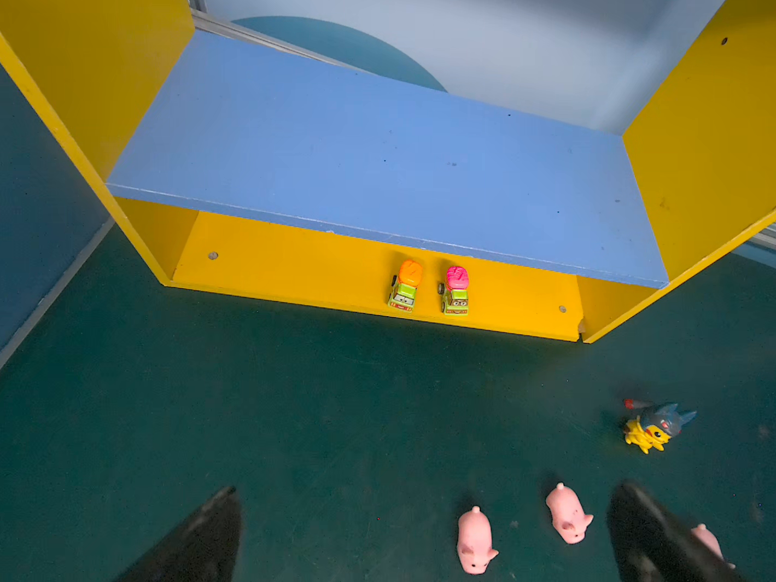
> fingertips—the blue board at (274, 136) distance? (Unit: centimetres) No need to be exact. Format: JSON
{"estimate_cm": 32}
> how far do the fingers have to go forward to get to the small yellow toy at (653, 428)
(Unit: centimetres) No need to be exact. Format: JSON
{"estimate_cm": 22}
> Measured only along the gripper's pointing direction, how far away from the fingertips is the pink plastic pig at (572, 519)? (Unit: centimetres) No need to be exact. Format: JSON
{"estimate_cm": 15}
